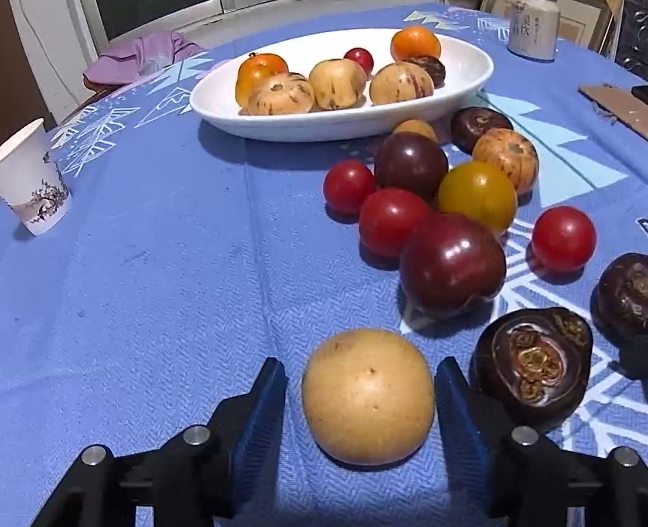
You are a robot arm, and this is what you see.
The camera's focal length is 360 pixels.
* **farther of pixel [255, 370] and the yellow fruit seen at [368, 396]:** Pixel [255, 370].
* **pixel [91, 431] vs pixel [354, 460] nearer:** Pixel [354, 460].
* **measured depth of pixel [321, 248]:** 17 cm.
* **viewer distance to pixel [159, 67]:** 88 cm.
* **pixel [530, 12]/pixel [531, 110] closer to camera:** Pixel [531, 110].
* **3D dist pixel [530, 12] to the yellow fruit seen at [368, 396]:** 46 cm.
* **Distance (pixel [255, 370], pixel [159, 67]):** 108 cm.
